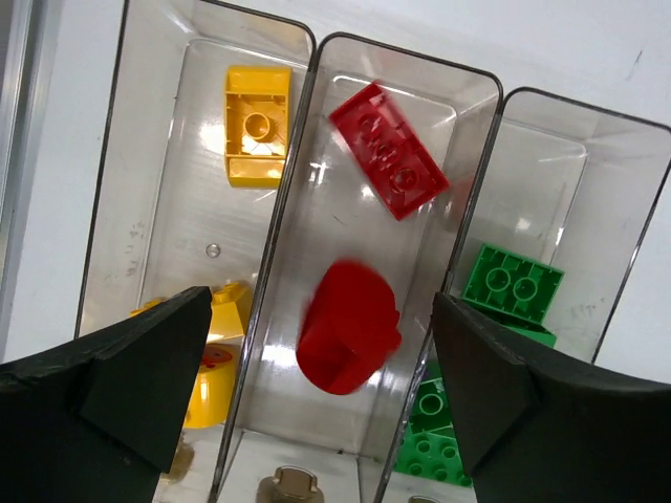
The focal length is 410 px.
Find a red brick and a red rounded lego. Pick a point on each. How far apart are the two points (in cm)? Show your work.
Red brick: at (390, 165), depth ≈ 20.7 cm
Red rounded lego: at (348, 327), depth ≈ 17.7 cm
Gap across the image ≈ 7.9 cm
Depth gap = 20.7 − 17.7 = 3.0 cm
Distance = √(gap across the image² + depth gap²) = √(7.9² + 3.0²) = 8.5 cm
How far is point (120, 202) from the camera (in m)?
0.202
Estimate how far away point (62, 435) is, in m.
0.071
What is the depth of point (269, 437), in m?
0.259
